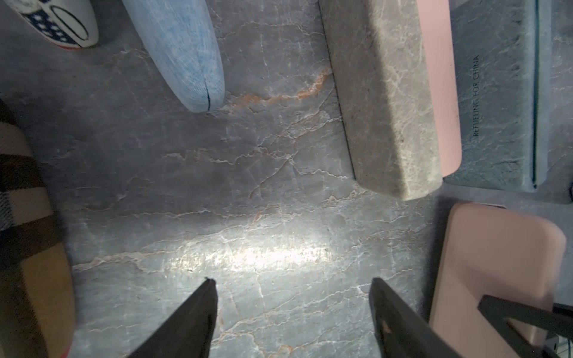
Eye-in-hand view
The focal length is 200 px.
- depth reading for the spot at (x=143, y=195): 5.6 in
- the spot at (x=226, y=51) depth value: 5.9 in
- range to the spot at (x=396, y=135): 4.7 in
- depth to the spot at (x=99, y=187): 5.3 in
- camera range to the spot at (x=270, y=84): 6.4 in
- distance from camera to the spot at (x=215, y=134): 6.0 in
